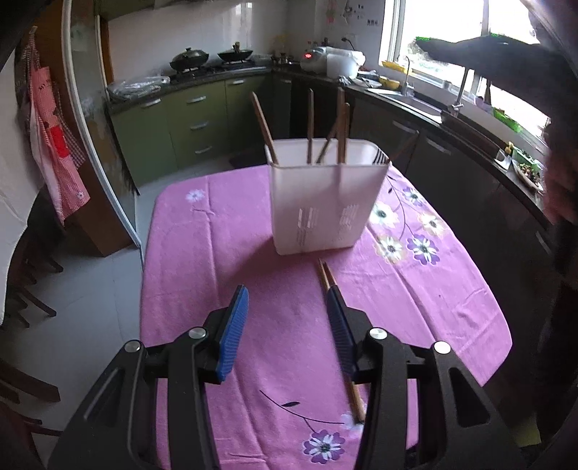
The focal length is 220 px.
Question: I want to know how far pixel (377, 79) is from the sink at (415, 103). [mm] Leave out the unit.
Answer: 307

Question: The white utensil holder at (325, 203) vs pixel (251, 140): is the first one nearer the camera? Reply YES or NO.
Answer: YES.

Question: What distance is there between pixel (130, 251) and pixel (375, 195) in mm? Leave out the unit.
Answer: 1475

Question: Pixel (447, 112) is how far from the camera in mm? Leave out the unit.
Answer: 644

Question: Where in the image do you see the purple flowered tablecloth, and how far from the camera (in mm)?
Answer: (217, 253), 339 millimetres

